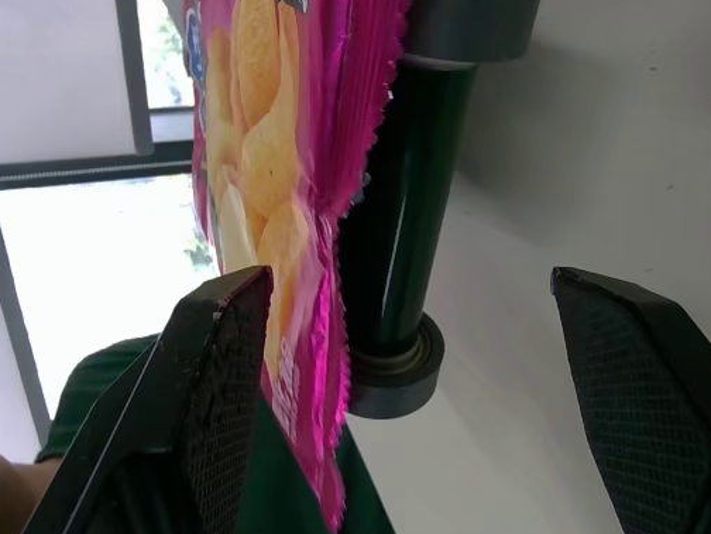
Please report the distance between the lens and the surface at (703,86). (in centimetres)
10.6 cm
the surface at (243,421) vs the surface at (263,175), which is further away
the surface at (263,175)
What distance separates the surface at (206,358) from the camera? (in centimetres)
6.8 cm
